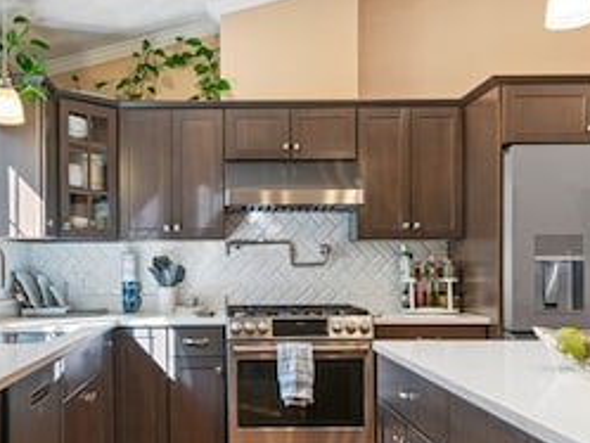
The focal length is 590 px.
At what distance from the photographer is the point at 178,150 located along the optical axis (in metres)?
3.74

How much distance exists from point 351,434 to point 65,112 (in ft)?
8.31

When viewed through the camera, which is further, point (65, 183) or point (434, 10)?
point (434, 10)

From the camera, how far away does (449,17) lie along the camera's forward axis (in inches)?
175

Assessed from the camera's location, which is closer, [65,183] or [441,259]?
[65,183]

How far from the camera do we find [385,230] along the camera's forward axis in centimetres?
383

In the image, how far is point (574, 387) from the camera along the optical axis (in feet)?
4.52

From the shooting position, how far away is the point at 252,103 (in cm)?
377

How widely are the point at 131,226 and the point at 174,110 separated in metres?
0.79

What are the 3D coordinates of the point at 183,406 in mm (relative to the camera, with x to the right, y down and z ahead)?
(-662, 1078, 3272)

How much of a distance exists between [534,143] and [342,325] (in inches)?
57.0

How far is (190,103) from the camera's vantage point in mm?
3759

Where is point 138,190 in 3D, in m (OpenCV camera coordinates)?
(-1.03, -0.19, 3.71)

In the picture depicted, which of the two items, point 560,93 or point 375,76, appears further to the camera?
point 375,76

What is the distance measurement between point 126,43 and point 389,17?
189cm

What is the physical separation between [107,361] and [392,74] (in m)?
2.78

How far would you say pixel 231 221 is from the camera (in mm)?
3983

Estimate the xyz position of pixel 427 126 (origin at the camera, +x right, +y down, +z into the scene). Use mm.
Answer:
(793, -575, 3905)

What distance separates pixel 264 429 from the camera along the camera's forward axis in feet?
10.5

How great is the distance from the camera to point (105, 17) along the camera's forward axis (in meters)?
3.94

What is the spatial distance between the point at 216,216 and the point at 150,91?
1.12 m
